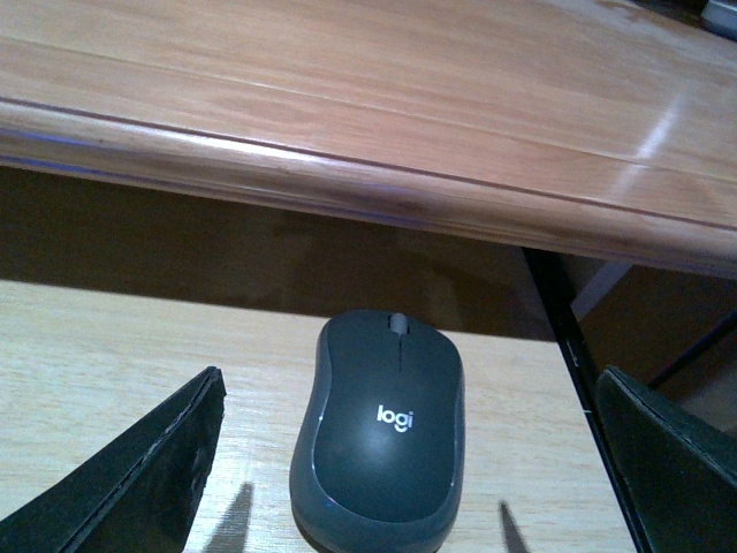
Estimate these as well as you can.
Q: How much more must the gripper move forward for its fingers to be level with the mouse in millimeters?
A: 14 millimetres.
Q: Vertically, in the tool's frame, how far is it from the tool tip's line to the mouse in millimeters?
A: 43 millimetres down.
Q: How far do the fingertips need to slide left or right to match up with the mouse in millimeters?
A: 5 millimetres left.
